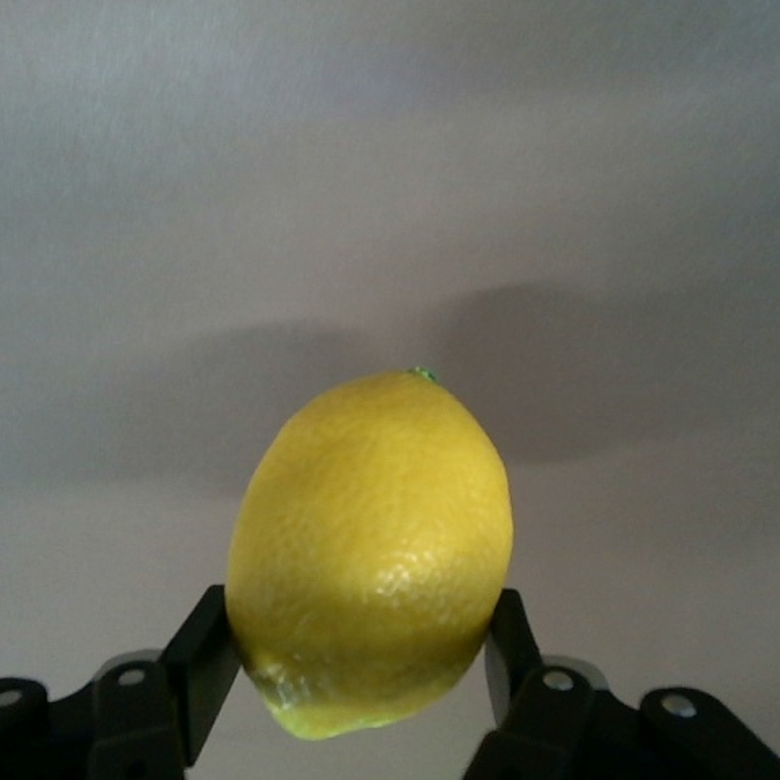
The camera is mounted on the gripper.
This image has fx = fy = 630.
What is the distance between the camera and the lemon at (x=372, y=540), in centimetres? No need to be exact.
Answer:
13
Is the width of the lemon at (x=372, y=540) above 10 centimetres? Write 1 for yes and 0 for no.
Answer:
0
